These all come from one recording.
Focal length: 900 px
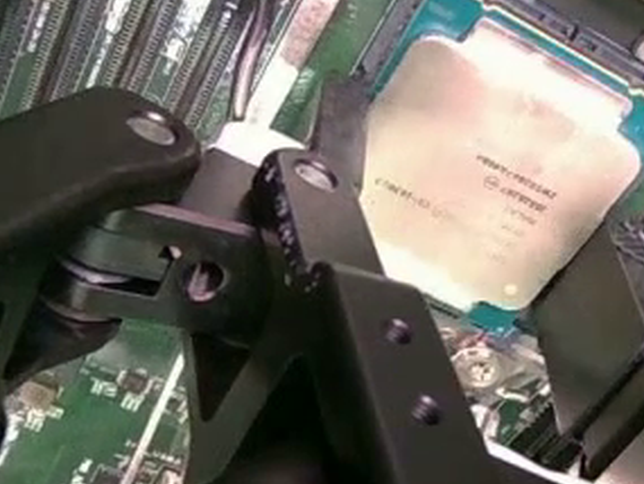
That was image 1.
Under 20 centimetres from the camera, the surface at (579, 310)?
yes

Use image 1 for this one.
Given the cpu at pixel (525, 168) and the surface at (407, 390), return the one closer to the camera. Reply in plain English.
Looks like the surface at (407, 390).

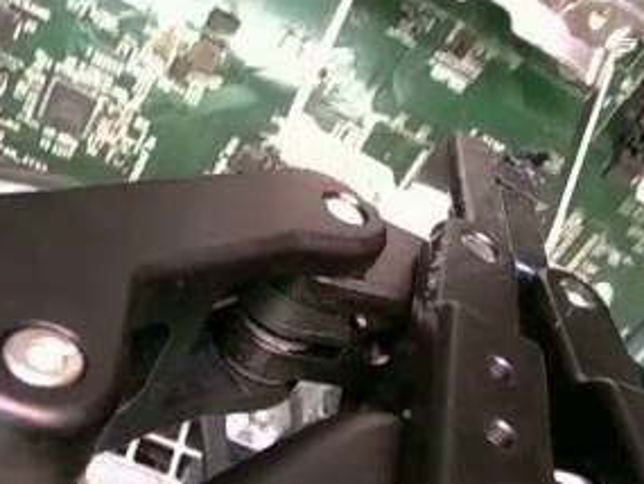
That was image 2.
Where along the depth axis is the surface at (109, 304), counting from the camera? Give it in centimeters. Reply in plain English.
Estimated at 8.0 centimetres.

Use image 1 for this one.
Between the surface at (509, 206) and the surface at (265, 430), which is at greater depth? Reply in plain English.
It would be the surface at (509, 206).

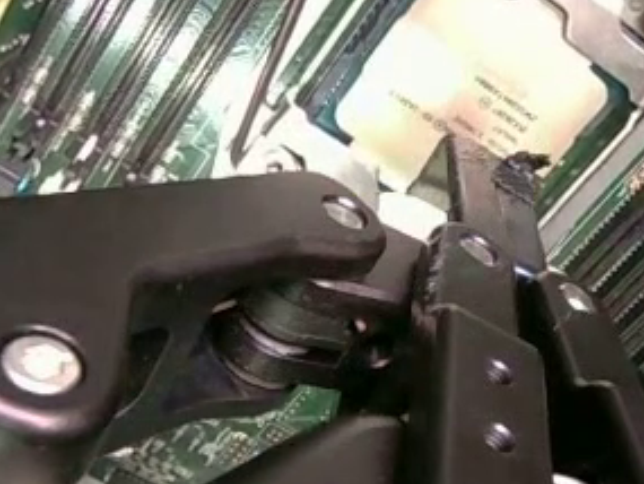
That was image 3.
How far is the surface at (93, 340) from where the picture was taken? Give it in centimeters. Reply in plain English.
Looks like 7.5 centimetres.

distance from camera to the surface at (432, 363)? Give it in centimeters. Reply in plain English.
Approximately 9.0 centimetres.

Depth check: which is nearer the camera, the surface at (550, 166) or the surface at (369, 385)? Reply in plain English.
The surface at (369, 385), by the look of it.

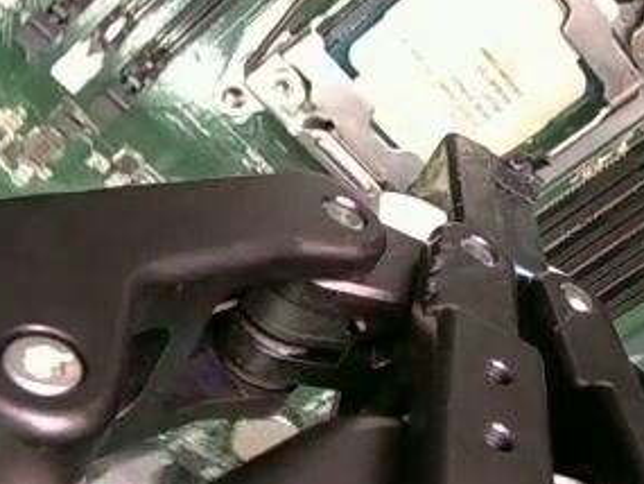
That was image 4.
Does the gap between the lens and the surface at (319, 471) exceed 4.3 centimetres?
yes

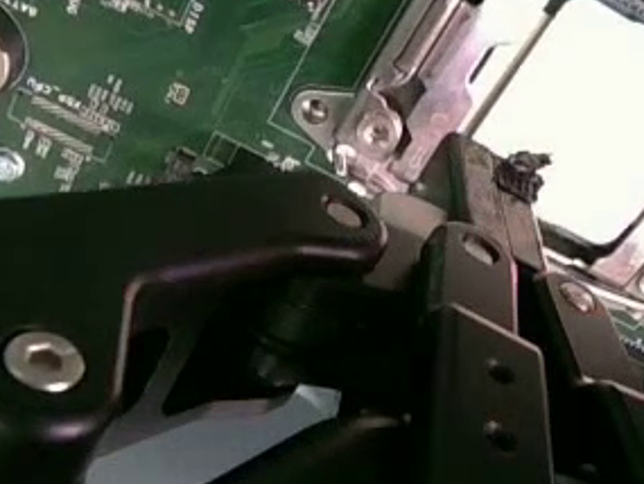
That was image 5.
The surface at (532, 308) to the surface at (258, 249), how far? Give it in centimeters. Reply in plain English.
Looks like 4.4 centimetres.

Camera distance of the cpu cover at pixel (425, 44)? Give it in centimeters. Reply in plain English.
16.4 centimetres.

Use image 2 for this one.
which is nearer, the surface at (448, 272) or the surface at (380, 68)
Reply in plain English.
That would be the surface at (448, 272).

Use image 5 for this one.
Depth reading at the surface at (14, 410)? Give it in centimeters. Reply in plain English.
I'd say 6.8 centimetres.

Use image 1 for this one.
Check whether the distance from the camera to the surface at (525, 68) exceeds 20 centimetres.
no

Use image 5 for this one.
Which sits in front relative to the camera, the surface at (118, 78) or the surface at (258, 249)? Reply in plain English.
The surface at (258, 249).

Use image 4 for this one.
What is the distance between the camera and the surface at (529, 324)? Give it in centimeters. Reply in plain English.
11.9 centimetres or so.

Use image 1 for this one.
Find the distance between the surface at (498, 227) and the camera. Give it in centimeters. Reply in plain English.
Close to 14.8 centimetres.

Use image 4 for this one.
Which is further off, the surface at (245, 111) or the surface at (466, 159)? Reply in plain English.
Looks like the surface at (245, 111).

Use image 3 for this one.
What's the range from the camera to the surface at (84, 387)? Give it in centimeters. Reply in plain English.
That's 7.1 centimetres.

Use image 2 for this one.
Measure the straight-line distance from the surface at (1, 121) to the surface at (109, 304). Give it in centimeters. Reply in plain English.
Somewhere around 16.7 centimetres.

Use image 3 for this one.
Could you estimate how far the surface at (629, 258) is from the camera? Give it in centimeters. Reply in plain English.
It's 19.6 centimetres away.

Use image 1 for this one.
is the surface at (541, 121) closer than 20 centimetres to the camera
yes

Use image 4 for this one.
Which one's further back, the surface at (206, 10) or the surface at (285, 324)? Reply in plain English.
The farther one is the surface at (206, 10).

